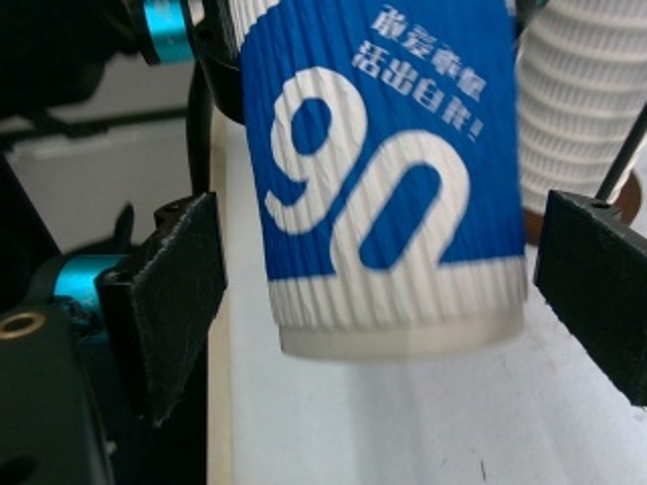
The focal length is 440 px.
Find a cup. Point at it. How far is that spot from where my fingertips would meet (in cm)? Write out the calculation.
Where the fingertips would meet: pixel (380, 267), depth ≈ 11.2 cm
Cup: pixel (379, 77), depth ≈ 9.3 cm
Forward = object depth - fingertip depth = 9.3 - 11.2 = -1.9 cm
Right of the fingertips ≈ -0.2 cm
Down from the fingertips ≈ -4.1 cm
Total distance = √(forward² + right² + down²) = √((-1.9)² + (-0.2)² + (-4.1)²) = 4.5 cm
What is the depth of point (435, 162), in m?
0.09
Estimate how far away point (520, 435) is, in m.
0.20
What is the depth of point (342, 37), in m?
0.09
